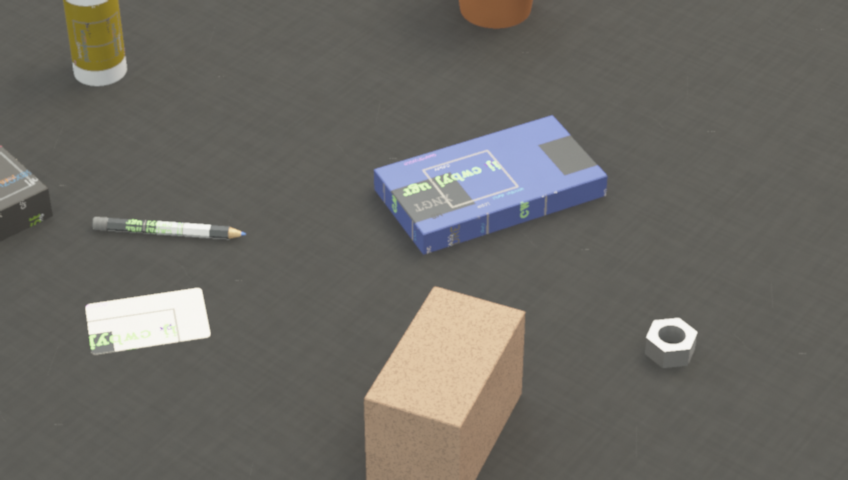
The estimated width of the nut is 3 cm.
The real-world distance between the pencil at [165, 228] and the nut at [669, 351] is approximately 40 cm.
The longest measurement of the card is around 8 cm.
